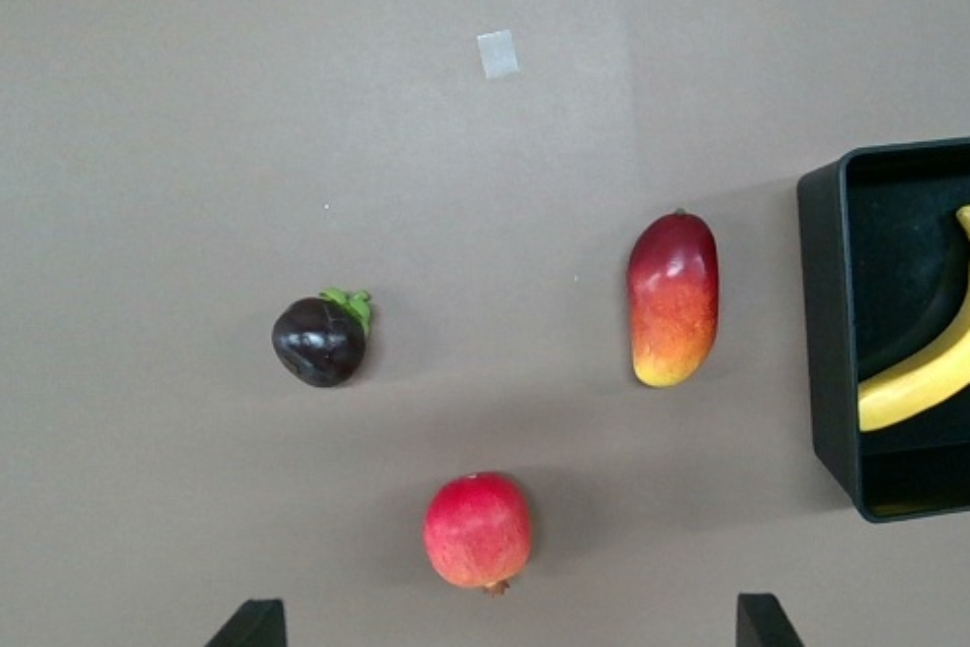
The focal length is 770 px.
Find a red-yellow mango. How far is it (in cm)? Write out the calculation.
Position in the image: (673, 299)
Edge pixels: (672, 213), (672, 384)
Span in pixels = 384 − 213 = 171 px
Actual span ≈ 11.8 cm
Distance = focal length × actual span ÷ span in pixels = 770 × 11.8 ÷ 171 = 53.1 cm
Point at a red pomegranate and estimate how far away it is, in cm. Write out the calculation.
Position in the image: (479, 531)
Edge pixels: (477, 474), (477, 588)
Span in pixels = 588 − 474 = 114 px
Actual span ≈ 7.8 cm
Distance = focal length × actual span ÷ span in pixels = 770 × 7.8 ÷ 114 = 52.7 cm
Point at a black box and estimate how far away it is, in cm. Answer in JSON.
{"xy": [831, 337], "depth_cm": 51.1}
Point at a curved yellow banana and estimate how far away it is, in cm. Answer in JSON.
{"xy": [961, 337], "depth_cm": 54.9}
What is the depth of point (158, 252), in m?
0.537
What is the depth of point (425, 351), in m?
0.558
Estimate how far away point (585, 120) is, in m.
0.541
